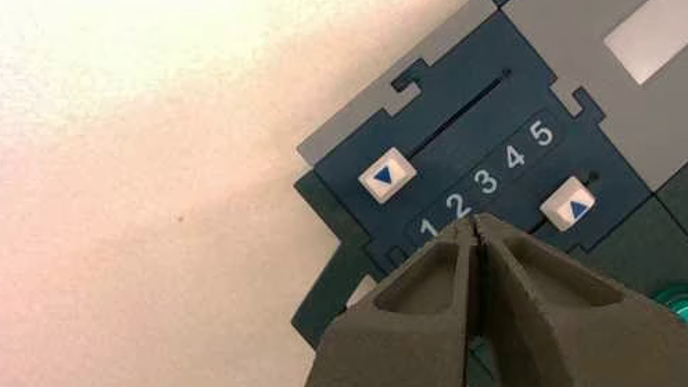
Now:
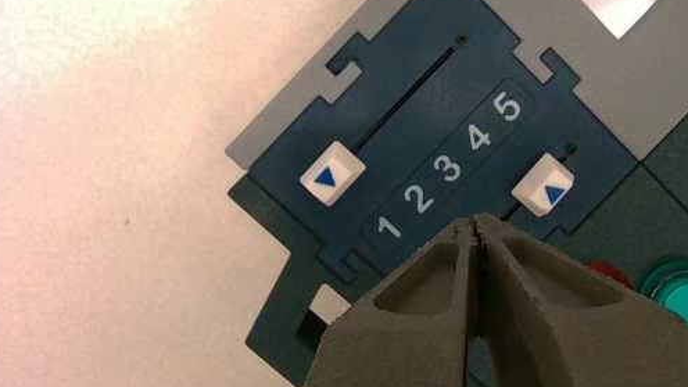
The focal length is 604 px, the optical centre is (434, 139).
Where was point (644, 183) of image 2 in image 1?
[656, 212]
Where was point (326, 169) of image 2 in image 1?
[384, 169]
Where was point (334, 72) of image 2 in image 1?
[398, 90]
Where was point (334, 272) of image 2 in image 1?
[378, 265]
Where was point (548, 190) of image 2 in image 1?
[572, 205]
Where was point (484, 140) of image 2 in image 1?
[520, 160]
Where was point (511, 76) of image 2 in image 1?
[547, 108]
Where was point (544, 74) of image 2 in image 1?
[575, 108]
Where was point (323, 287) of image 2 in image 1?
[366, 278]
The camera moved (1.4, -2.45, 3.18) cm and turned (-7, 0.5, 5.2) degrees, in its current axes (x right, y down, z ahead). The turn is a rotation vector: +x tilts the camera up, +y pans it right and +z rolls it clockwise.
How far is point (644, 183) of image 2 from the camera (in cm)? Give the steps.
Match in image 1: (656, 212)
Lens distortion: small
Without the rotation = (656, 212) rotated by (7, -0.5, -5.2) degrees = (651, 118)
Parallax in y = 118 - 183 = -65 px
Pixels from centre = 118 - 139 = -21 px
Depth = (focal length * move down - pixels from centre * move ahead) / parallax = (604 * (-2.45) - (-21) * 3.18) / (-65) = (-1479.8 - (-66.78)) / (-65) = -1413.02 / (-65) = 21.7 cm
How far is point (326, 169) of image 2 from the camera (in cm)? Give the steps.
Match in image 1: (384, 169)
Lens distortion: small
Without the rotation = (384, 169) rotated by (7, -0.5, -5.2) degrees = (378, 100)
Parallax in y = 100 - 169 = -69 px
Pixels from centre = 100 - 139 = -39 px
Depth = (focal length * move down - pixels from centre * move ahead) / parallax = (604 * (-2.45) - (-39) * 3.18) / (-69) = (-1479.8 - (-124.02)) / (-69) = -1355.78 / (-69) = 19.6 cm
